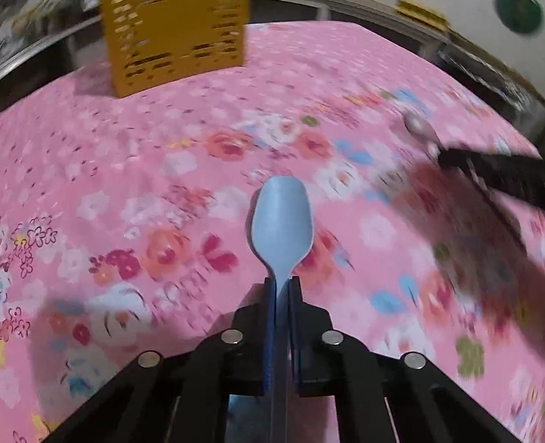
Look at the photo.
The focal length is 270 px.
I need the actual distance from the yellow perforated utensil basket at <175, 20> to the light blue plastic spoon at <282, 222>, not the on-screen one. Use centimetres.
22.5 centimetres.
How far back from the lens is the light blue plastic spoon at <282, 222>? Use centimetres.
14.4 centimetres.
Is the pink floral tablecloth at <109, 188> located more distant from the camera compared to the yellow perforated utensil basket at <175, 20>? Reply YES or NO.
NO.
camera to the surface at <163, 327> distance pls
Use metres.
0.111 metres.
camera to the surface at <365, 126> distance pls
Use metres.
0.216 metres.
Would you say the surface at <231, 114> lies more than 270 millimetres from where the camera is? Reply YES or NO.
NO.
